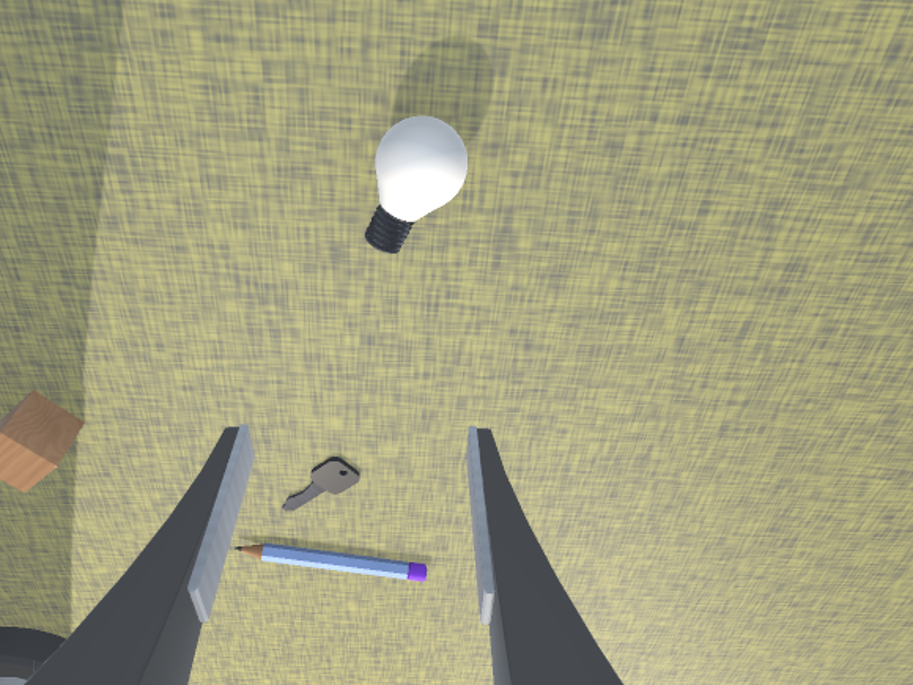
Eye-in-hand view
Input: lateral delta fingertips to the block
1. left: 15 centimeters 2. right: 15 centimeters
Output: 1
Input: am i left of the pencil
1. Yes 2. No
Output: 2
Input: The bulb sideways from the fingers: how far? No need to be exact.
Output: Right: 1 centimeter.
